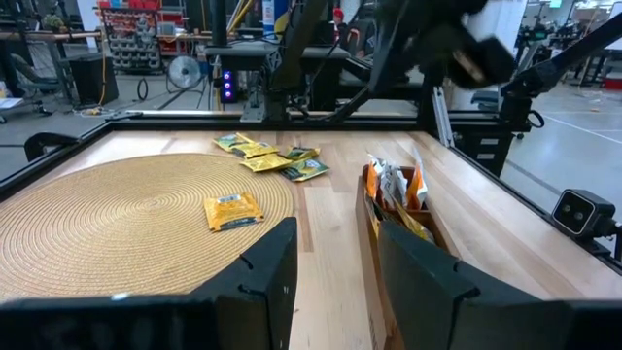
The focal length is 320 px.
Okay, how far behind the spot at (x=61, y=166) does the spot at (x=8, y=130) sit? about 1.991 m
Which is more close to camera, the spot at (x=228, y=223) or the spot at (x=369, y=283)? the spot at (x=369, y=283)
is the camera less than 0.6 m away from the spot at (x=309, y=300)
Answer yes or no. yes
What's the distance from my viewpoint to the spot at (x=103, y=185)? about 0.367 m
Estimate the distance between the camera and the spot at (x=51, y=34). about 3.141 m
